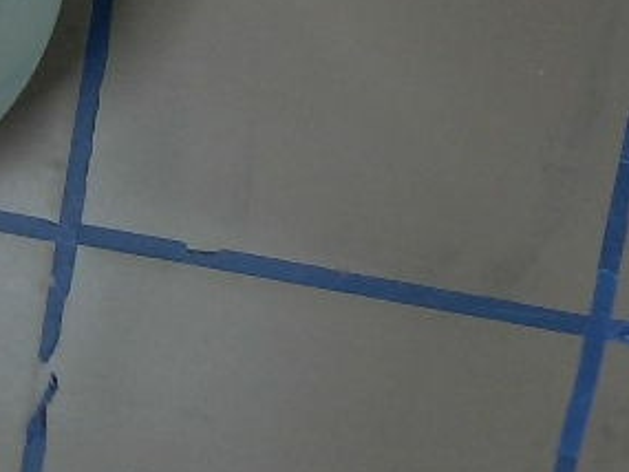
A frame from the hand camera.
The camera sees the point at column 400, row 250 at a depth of 46.3 centimetres.
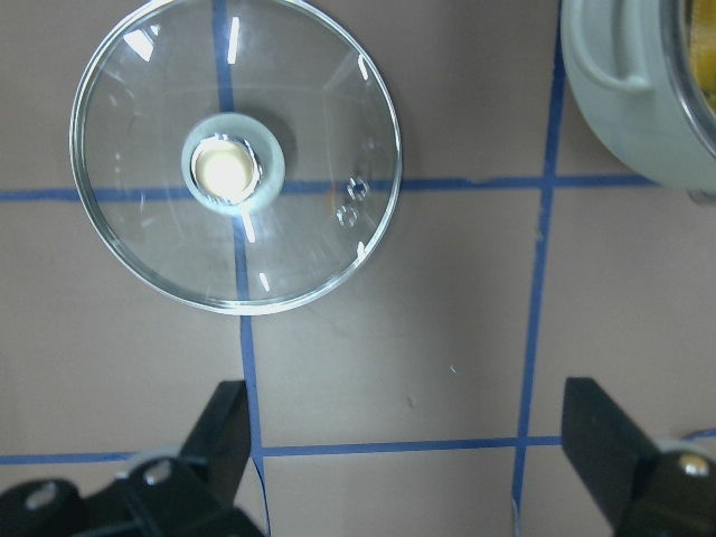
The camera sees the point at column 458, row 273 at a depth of 41.9 centimetres.
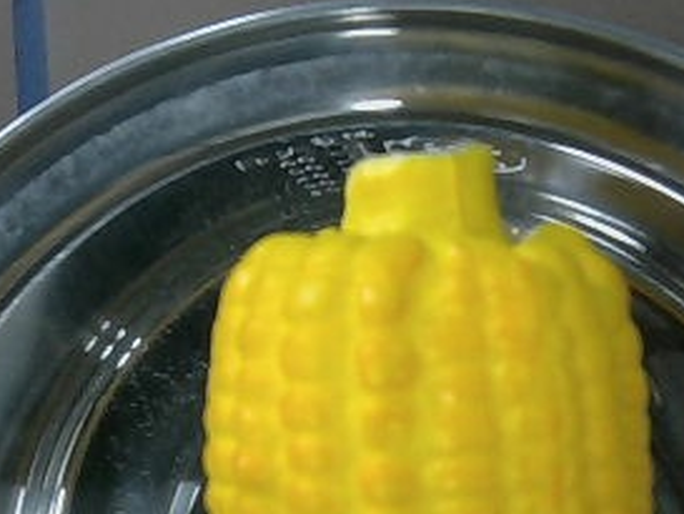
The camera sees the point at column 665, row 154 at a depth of 20.2 centimetres.
